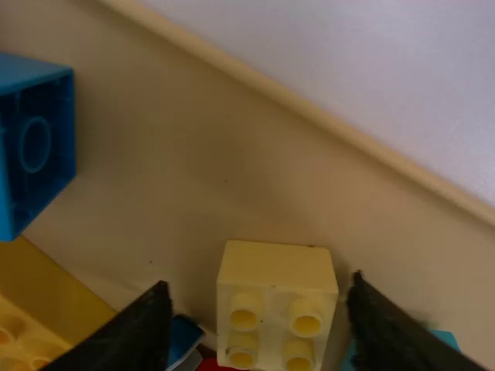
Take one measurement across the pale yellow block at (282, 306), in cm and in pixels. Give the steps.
Real size ≈ 3.1 cm
Edge pixels: (216, 304), (334, 308)
Size in pixels = √((334 - 216)² + (308 - 304)²) = 118 px
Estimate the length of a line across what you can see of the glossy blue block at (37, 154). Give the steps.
Real size ≈ 3.7 cm
Edge pixels: (37, 60), (37, 215)
Size in pixels = 215 - 60 = 155 px
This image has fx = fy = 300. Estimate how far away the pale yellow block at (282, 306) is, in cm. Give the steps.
Distance from the camera = focal length × real size / size in pixels = 300 × 3.1 / 118 = 7.9 cm
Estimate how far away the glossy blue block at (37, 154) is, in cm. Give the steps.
Distance from the camera = focal length × real size / size in pixels = 300 × 3.7 / 155 = 7.2 cm
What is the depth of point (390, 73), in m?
0.072
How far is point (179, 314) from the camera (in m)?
0.113
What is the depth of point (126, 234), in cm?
9.9
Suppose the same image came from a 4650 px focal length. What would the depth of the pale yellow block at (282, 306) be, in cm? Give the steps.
Distance from the camera = focal length × real size / size in pixels = 4650 × 3.1 / 118 = 122.2 cm
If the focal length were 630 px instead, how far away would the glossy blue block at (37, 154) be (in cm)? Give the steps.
Distance from the camera = focal length × real size / size in pixels = 630 × 3.7 / 155 = 15.0 cm
